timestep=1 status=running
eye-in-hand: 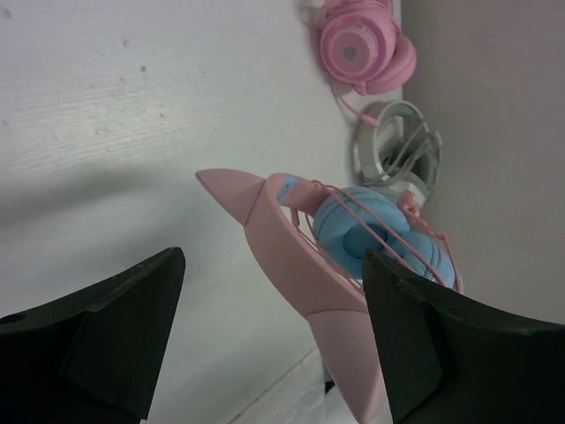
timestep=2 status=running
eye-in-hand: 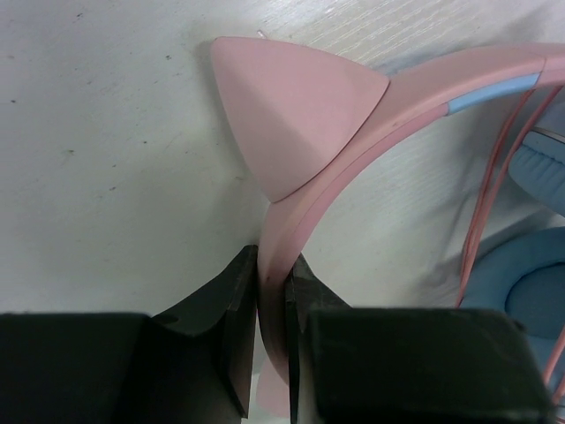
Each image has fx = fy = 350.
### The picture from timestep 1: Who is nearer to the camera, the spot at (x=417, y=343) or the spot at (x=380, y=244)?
the spot at (x=417, y=343)

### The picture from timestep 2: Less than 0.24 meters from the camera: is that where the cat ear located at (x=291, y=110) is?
yes

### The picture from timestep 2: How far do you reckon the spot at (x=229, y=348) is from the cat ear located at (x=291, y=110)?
Somewhere around 0.065 meters.

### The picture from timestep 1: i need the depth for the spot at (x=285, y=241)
The spot at (x=285, y=241) sits about 0.170 meters away.

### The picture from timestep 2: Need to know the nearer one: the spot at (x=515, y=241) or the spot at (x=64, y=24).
The spot at (x=64, y=24), by the look of it.

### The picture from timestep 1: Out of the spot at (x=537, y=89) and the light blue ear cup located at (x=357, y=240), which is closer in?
the light blue ear cup located at (x=357, y=240)

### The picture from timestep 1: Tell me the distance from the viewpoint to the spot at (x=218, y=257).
That's 0.439 meters.

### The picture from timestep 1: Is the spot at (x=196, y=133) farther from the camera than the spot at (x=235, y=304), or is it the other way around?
It's the spot at (x=235, y=304).

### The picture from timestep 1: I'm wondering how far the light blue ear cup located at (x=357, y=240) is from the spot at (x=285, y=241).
My estimate is 0.091 meters.

